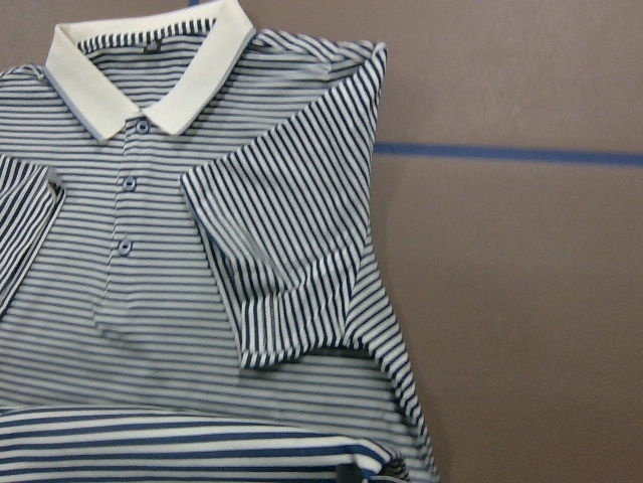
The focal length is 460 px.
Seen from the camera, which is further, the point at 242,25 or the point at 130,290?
the point at 242,25

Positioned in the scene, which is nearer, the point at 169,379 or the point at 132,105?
the point at 169,379

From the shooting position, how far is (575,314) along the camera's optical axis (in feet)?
1.01

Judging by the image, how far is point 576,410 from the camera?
0.29 m

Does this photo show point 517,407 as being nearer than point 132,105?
Yes

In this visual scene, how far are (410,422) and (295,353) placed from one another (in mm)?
87

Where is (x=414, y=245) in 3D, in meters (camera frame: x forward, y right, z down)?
(0.332, 0.066, 0.004)

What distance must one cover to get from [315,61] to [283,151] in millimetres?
83

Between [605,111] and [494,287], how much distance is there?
0.15m

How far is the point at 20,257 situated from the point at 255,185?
0.20 m

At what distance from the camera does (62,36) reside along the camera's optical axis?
40.1 centimetres

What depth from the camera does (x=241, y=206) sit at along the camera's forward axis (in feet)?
1.13

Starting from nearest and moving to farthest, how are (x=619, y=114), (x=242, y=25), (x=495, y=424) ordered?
(x=495, y=424), (x=619, y=114), (x=242, y=25)

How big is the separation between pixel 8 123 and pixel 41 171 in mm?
60

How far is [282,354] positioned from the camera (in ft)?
1.04

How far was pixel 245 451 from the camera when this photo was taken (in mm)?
181

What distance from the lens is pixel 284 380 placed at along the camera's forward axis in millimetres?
321

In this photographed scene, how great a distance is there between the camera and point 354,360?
12.49 inches

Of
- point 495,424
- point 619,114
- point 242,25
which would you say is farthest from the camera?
point 242,25

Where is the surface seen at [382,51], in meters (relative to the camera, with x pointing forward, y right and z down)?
(0.348, 0.045, -0.141)

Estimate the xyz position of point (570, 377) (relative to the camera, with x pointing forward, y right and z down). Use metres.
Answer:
(0.300, 0.160, 0.089)

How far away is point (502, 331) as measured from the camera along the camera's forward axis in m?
0.31

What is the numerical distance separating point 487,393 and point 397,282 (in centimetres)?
9.3
